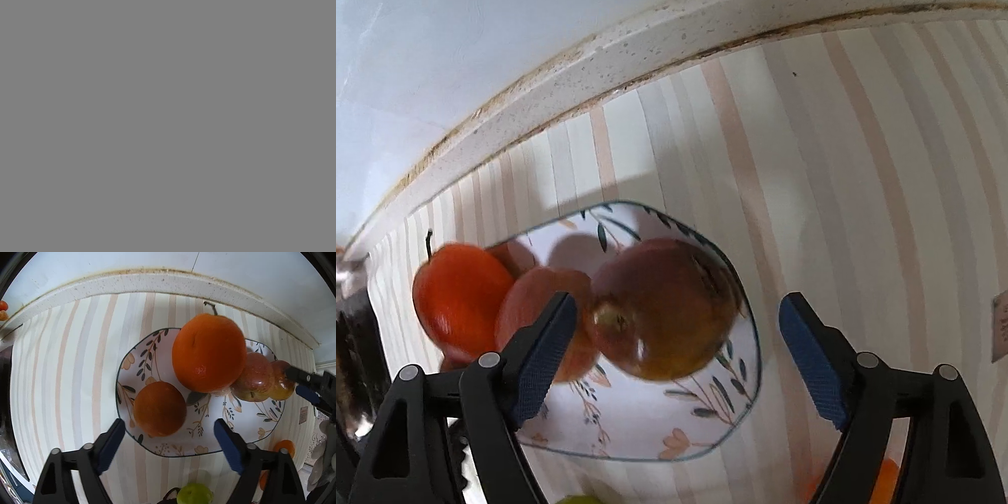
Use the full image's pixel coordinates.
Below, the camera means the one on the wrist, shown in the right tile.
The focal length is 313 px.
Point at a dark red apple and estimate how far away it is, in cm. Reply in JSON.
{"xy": [667, 309], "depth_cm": 11.3}
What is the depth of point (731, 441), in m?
0.158
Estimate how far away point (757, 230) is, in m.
0.168
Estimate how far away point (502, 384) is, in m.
0.063
